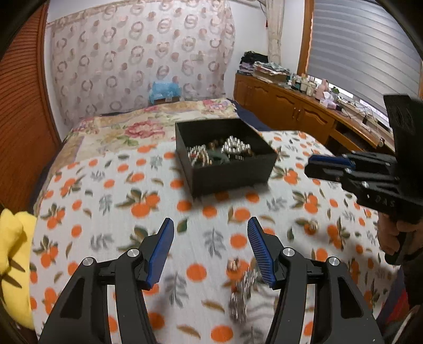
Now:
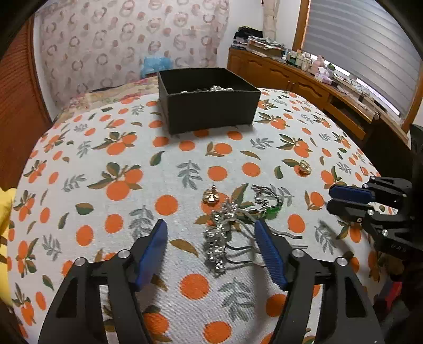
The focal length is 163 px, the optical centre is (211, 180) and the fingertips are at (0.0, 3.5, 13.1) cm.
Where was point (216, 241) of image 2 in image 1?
[239, 299]
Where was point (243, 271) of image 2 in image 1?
[259, 321]
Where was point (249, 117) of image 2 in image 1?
[265, 177]
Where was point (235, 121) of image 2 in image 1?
[252, 181]
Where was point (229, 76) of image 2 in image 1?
[245, 128]
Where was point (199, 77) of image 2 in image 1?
[216, 128]
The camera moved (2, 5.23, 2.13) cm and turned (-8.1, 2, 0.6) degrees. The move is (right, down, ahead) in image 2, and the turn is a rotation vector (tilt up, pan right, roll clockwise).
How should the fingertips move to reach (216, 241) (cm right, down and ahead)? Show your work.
Match in image 1: (239, 299)
Lens distortion: too large to triangulate
Estimated depth ≈ 11.6 cm
Right of the camera ≈ 0.4 cm
Down from the camera ≈ 4.6 cm
From the fingertips = (right, down, depth) − fingertips = (0.4, 4.6, 11.6) − (0.0, 3.5, 13.1) = (0.4, 1.1, -1.5) cm
If I closed now, would that point be between the fingertips? yes
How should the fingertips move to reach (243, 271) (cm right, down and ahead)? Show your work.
Match in image 1: (259, 321)
Lens distortion: too large to triangulate
Estimated depth ≈ 11.1 cm
Right of the camera ≈ 2.5 cm
Down from the camera ≈ 7.1 cm
From the fingertips = (right, down, depth) − fingertips = (2.5, 7.1, 11.1) − (0.0, 3.5, 13.1) = (2.5, 3.6, -2.0) cm
If I closed now, would that point be between the fingertips? no
